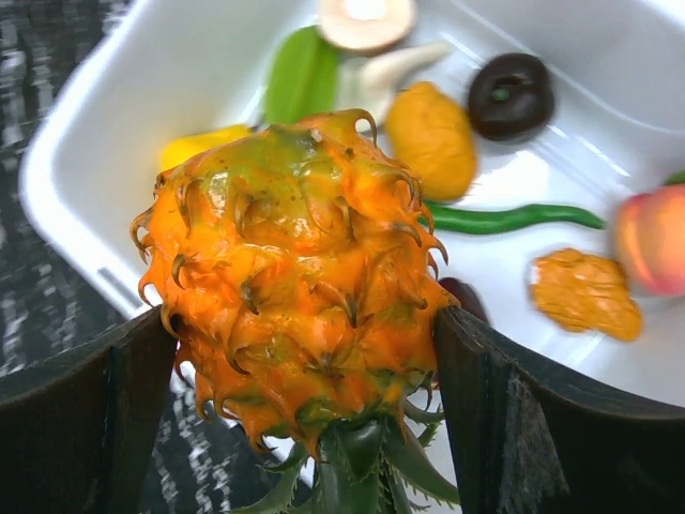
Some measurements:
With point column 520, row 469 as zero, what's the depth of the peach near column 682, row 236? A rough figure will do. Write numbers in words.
Twenty-one centimetres.

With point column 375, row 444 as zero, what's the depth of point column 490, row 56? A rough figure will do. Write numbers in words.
Twenty-three centimetres.

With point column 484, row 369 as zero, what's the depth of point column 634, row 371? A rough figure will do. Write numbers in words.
Twenty-three centimetres.

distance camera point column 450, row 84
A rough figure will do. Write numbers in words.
Thirty-eight centimetres.

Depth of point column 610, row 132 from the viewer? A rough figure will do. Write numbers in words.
Thirty-four centimetres.

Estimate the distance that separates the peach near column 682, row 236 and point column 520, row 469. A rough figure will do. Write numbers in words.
Twenty-eight centimetres.

